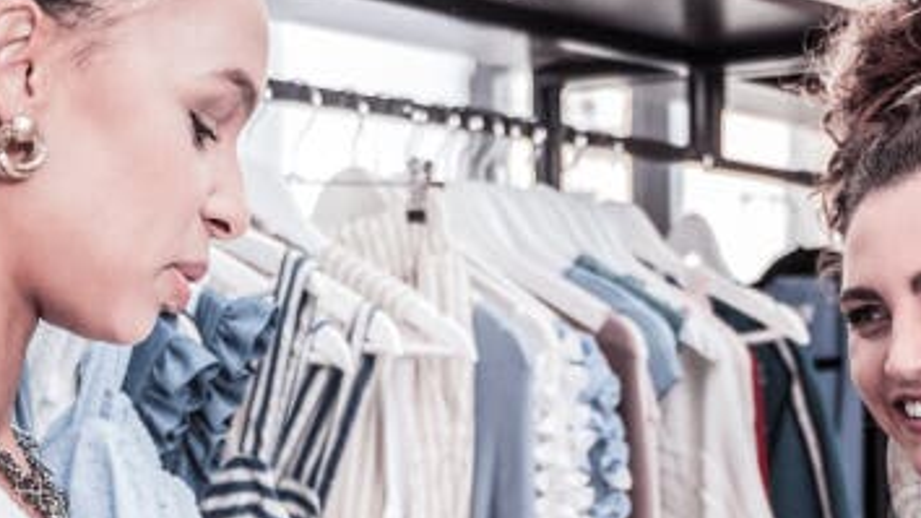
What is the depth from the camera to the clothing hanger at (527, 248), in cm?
280.3
